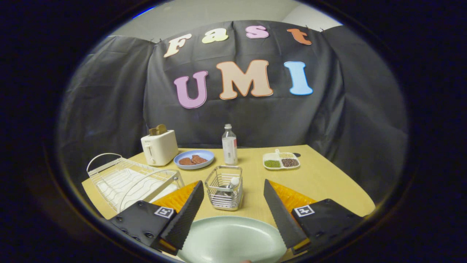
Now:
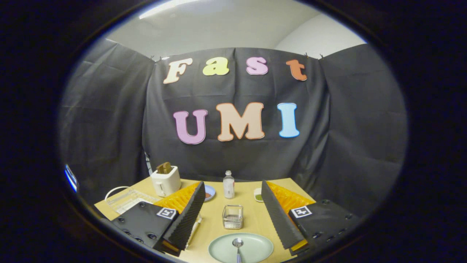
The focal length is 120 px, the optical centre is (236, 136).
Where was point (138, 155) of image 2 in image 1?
[138, 128]
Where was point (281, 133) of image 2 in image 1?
[291, 90]
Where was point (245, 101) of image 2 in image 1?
[248, 59]
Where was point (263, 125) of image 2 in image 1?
[271, 81]
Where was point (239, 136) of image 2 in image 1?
[244, 93]
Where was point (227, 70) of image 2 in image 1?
[226, 36]
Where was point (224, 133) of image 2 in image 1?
[226, 91]
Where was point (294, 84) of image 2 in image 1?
[300, 46]
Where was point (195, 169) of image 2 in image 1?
[198, 137]
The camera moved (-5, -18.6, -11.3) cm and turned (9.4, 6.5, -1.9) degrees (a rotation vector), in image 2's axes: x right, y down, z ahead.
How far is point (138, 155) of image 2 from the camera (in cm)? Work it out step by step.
In image 1: (138, 128)
Lens distortion: too large to triangulate
Estimated depth ~ 86.2 cm
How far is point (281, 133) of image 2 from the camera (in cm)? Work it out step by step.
In image 1: (291, 90)
Lens distortion: too large to triangulate
Estimated depth ~ 86.4 cm
